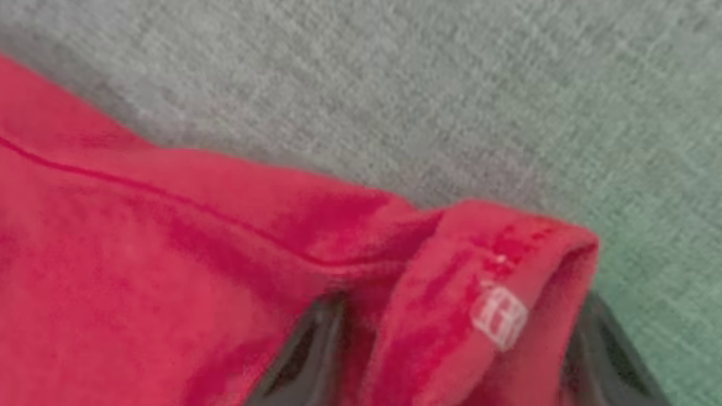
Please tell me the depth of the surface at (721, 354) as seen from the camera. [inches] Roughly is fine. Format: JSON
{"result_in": 4}
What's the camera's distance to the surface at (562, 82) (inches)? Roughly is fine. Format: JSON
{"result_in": 4}
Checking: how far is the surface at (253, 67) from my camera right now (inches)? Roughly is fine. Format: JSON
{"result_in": 4}
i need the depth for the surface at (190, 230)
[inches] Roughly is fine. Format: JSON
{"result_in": 4}
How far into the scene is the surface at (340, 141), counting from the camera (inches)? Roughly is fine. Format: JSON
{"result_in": 4}
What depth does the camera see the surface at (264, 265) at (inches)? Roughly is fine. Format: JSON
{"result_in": 4}
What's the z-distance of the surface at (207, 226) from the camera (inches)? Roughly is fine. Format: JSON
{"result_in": 4}
